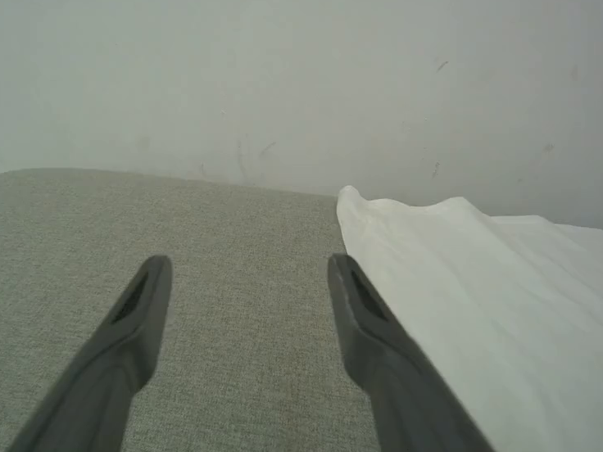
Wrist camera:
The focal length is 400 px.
the surface at (200, 230) depth (from camera): 33 cm
extra camera distance the surface at (401, 115) compared to the surface at (510, 9): 8 cm
nearer of the surface at (286, 318) and the surface at (66, 88): the surface at (286, 318)
the surface at (195, 60) depth: 49 cm
the surface at (402, 435) z distance from camera: 6 cm
3D distance between the surface at (402, 435) and the surface at (401, 115): 49 cm
